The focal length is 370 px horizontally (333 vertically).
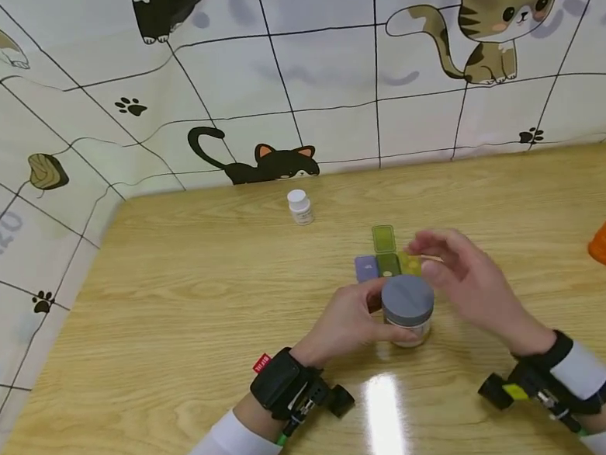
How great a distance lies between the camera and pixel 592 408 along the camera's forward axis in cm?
26.6

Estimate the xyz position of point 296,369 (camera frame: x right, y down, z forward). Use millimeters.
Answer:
(-5, 146, 344)

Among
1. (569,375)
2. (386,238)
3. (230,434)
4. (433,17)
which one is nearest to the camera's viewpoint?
(569,375)

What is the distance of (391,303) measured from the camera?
0.359 metres

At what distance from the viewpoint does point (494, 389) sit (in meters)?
0.328

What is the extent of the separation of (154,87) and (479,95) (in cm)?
42.7

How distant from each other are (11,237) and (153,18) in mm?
351

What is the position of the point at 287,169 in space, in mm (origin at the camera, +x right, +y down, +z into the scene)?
(-25, -110, 629)

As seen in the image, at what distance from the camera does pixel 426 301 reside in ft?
1.155

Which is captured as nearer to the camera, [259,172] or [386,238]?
[386,238]

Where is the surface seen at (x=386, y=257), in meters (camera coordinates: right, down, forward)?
(0.113, 0.045, 0.493)

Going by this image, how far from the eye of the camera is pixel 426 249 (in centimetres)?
36.7

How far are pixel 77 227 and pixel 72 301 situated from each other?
122 millimetres

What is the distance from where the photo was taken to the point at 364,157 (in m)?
0.603

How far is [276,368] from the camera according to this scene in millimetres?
353

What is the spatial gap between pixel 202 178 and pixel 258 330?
33.8 centimetres

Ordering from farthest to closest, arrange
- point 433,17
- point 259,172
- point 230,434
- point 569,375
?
point 259,172 → point 433,17 → point 230,434 → point 569,375

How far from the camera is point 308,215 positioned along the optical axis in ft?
1.859

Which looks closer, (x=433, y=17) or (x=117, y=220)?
(x=433, y=17)

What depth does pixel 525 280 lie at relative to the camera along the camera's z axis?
0.445m

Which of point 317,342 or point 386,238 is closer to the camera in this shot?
point 317,342

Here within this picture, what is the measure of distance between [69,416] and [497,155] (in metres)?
0.722

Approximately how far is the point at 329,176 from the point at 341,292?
0.311m
